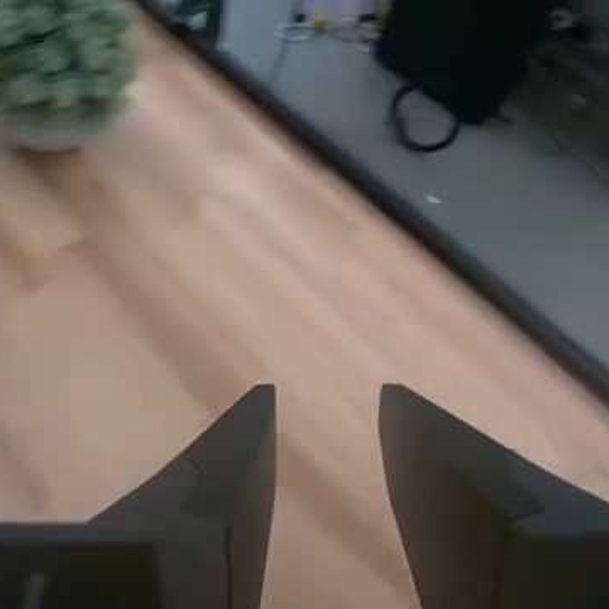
[request] Where does the green plant near (41,56) sit relative to the end effector, in its frame, along all three axes, in cm?
[reply] left by 17.9, up by 8.6 and forward by 31.9
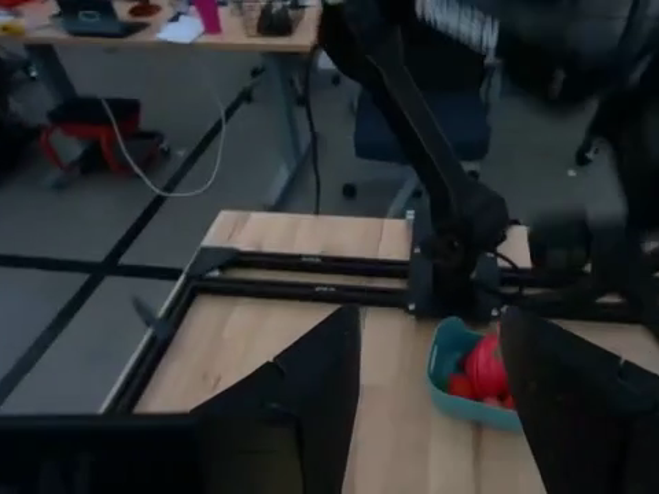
[request] Where does the teal-blue plastic tub near (456,338) sit relative to the end effector, in its frame, along all three axes, in cm?
[reply] right by 6.8, down by 22.4 and forward by 37.0
